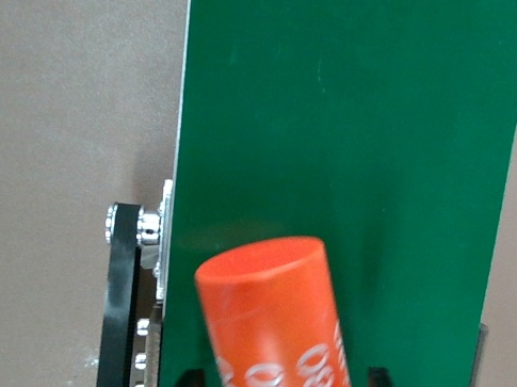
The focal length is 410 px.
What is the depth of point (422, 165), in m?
0.181
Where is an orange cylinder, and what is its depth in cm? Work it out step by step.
Pixel: (278, 359)
Endpoints: (219, 375), (343, 352)
Apparent size = √((343 − 219)² + (375 − 352)²) = 126 px
True size ≈ 4.3 cm
Distance = focal length × true size ÷ apparent size = 410 × 4.3 ÷ 126 = 14.0 cm
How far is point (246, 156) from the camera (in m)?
0.162
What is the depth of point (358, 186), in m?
0.176
